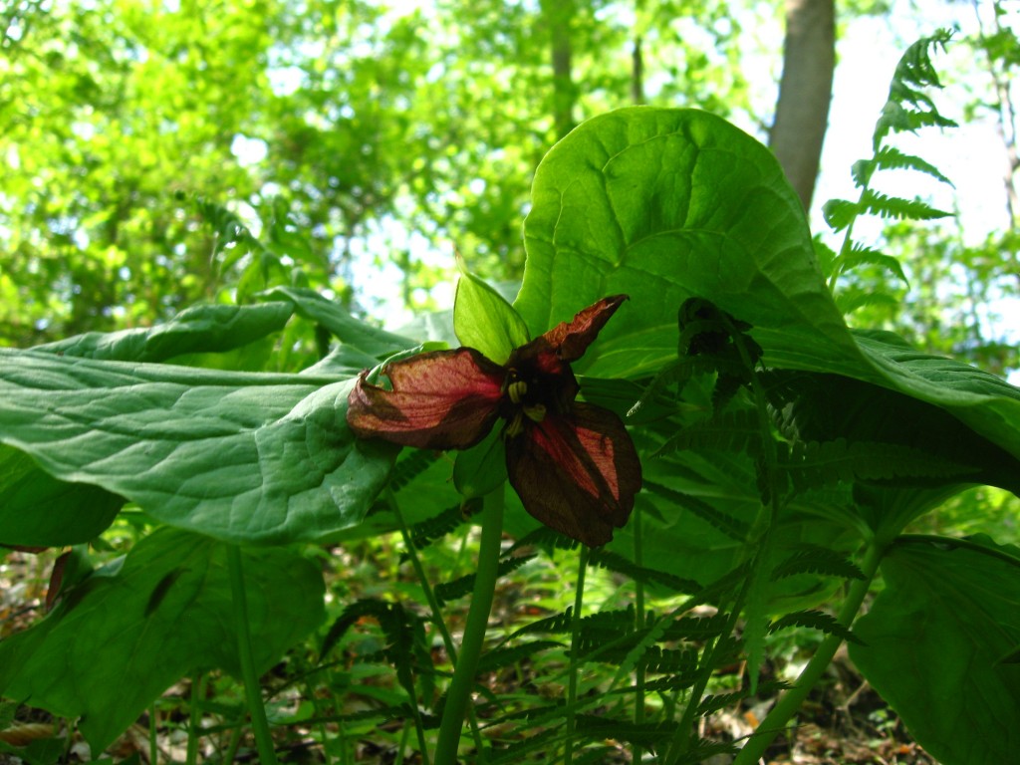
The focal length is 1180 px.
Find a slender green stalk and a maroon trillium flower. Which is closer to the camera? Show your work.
Slender green stalk: pixel (435, 621), depth ≈ 30.5 cm
Maroon trillium flower: pixel (535, 417), depth ≈ 25.8 cm
Depths: 25.8 < 30.5
Closer: maroon trillium flower
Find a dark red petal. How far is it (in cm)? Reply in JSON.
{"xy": [430, 400], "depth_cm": 25.5}
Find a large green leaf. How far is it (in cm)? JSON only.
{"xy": [669, 237], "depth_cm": 26.8}
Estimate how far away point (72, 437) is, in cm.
22.7
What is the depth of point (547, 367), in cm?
25.7
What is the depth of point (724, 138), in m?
0.25
